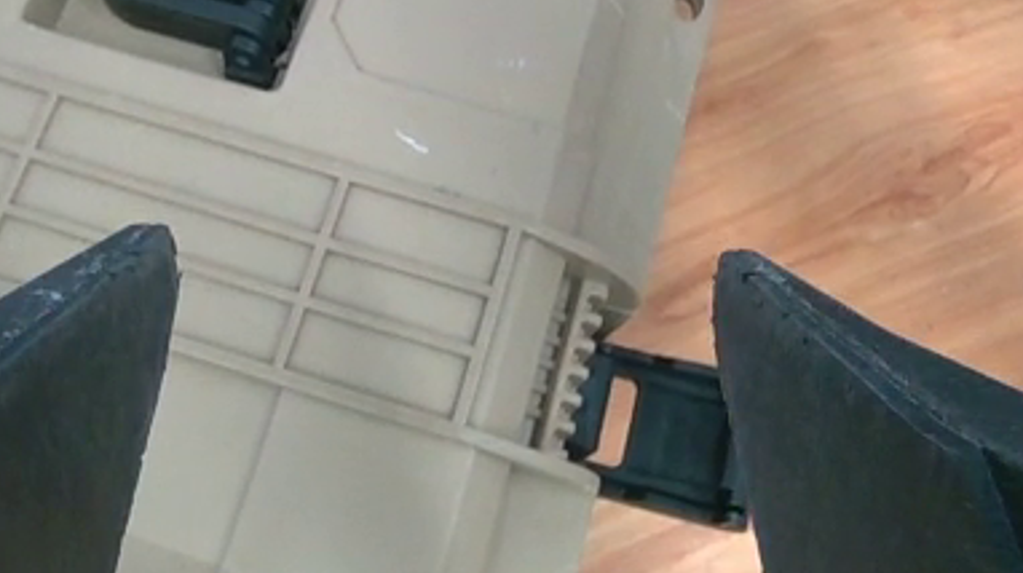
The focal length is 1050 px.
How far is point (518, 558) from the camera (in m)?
0.276
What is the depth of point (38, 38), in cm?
29.5
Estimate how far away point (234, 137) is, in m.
0.284
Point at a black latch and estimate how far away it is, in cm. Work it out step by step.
Position in the image: (657, 432)
Endpoints: (650, 510), (682, 361)
Span in the image = √((682 - 650)² + (510 - 361)²) = 152 px
Real span ≈ 4.9 cm
Depth = focal length · real span / span in the image = 1050 · 4.9 / 152 = 33.8 cm
